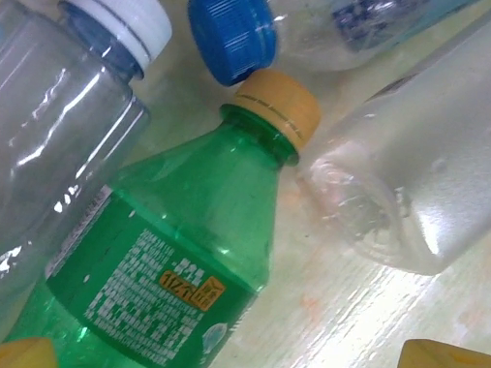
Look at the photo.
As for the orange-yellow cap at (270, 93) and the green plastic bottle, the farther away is the orange-yellow cap.
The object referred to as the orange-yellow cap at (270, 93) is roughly 28 millimeters long.
